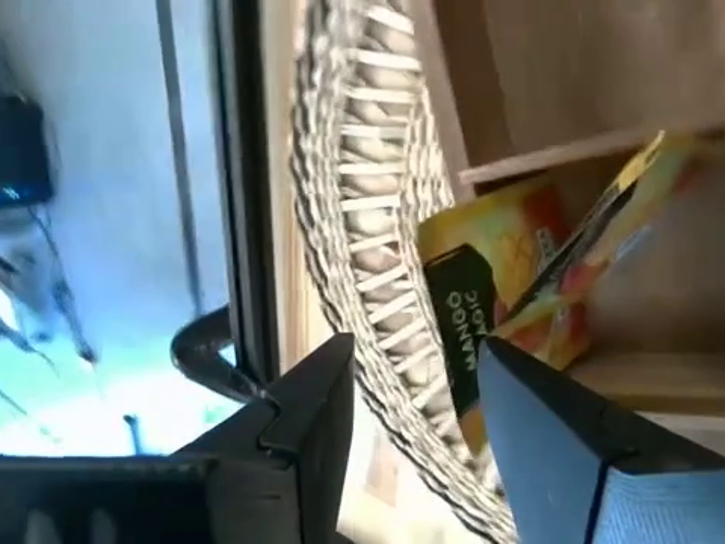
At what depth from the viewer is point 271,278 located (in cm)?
28.9

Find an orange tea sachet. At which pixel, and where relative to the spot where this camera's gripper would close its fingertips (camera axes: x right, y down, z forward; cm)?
[558,259], offset (3.6, -2.3, 1.4)

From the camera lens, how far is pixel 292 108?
0.782ft

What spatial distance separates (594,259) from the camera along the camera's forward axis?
0.418 feet

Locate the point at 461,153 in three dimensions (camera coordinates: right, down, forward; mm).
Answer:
(29, -35, 143)

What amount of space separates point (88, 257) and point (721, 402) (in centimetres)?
260.9

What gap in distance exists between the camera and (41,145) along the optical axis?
2214 millimetres

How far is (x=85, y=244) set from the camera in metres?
2.31

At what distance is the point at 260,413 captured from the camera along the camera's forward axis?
0.225 feet

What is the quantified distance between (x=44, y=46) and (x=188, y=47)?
3.006ft

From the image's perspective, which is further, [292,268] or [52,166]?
[52,166]

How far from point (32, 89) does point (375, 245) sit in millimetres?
2534

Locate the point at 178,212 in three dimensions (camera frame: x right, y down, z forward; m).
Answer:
(-0.671, -0.218, 1.819)

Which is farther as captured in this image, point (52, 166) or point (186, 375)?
point (52, 166)

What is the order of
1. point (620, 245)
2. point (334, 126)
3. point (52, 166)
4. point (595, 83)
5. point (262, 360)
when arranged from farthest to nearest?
point (52, 166) > point (262, 360) > point (334, 126) > point (595, 83) > point (620, 245)

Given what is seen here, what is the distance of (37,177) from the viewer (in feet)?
7.40

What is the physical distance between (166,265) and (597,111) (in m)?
2.01

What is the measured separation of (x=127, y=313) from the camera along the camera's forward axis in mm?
2280
